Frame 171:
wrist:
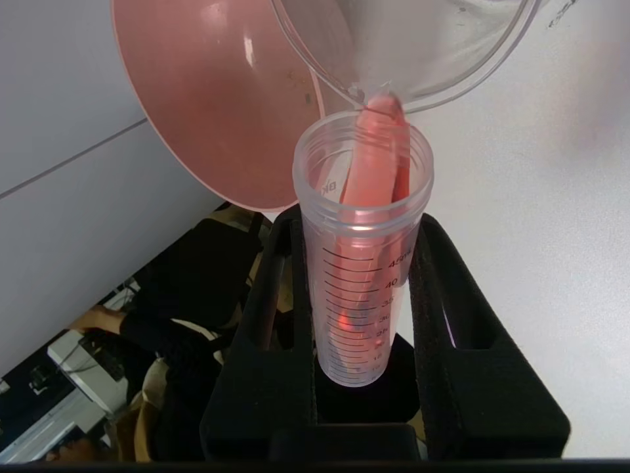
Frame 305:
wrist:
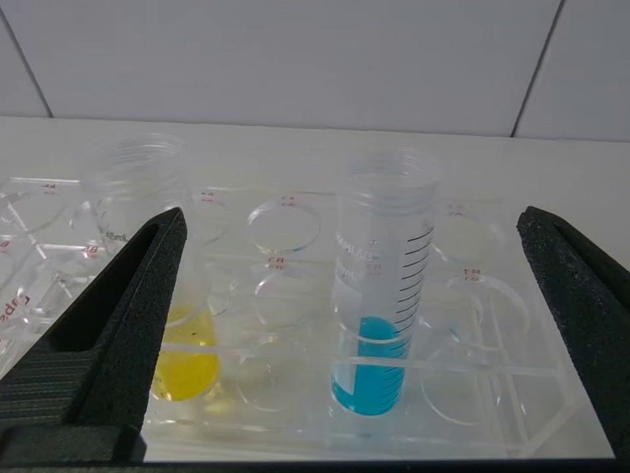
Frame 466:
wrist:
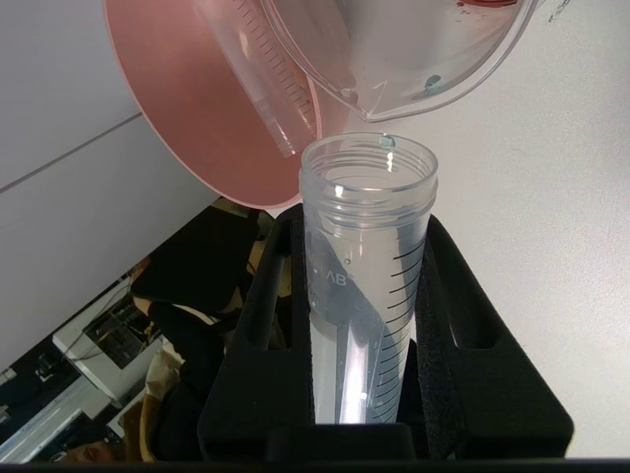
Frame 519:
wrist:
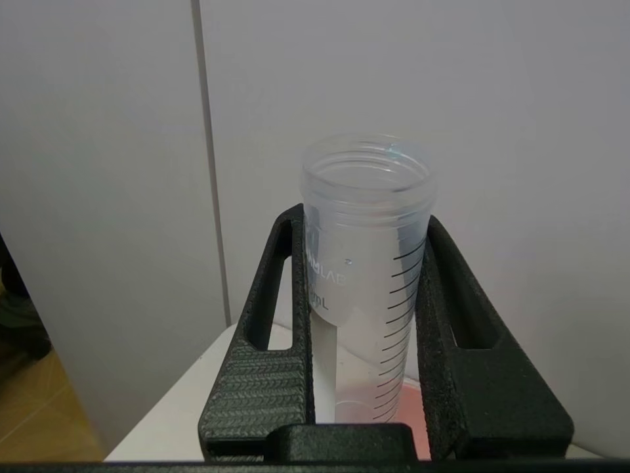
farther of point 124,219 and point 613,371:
point 124,219
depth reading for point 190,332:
0.455 m
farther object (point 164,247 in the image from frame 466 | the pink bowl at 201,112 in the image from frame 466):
point 164,247 in the image from frame 466
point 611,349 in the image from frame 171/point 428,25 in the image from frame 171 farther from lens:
point 611,349 in the image from frame 171
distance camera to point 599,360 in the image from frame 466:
0.277 m
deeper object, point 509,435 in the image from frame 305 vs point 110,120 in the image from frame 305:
point 110,120 in the image from frame 305
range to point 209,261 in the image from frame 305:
0.257 m
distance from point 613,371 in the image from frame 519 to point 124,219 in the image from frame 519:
0.400 m
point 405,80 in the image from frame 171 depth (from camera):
0.243 m
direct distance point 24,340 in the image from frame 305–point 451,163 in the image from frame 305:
0.300 m
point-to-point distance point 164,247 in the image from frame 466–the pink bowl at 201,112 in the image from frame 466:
0.956 m
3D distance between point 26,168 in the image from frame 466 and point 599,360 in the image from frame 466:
0.463 m
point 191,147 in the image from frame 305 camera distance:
0.343 m
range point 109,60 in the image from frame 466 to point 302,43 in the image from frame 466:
0.253 m
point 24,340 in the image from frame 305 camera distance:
0.221 m
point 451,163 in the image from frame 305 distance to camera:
0.328 m
